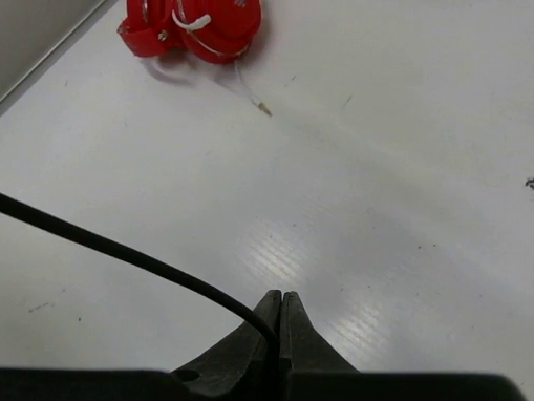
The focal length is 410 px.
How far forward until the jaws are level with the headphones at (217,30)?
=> 31.1 cm
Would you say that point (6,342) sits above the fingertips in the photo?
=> No
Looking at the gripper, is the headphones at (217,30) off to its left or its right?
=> Left
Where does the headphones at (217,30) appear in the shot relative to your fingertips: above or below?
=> Above
